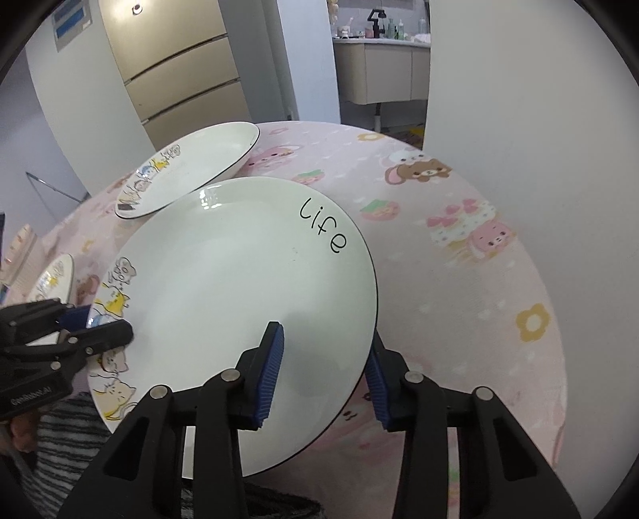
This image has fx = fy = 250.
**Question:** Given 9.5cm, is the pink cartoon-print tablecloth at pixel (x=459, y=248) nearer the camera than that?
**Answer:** No

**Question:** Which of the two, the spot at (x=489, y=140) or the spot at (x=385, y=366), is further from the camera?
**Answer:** My answer is the spot at (x=489, y=140).

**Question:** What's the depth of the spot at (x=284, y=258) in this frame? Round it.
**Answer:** Maybe 16cm.

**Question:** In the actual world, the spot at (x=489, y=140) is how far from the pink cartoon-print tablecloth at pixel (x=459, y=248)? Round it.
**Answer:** Estimated: 19cm.

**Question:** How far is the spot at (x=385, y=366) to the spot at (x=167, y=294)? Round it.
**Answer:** Straight line: 16cm.

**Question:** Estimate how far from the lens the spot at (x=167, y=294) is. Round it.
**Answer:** It's about 16cm away.

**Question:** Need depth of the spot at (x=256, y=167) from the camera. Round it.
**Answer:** It's about 27cm away.

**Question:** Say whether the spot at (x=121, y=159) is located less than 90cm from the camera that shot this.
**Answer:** No

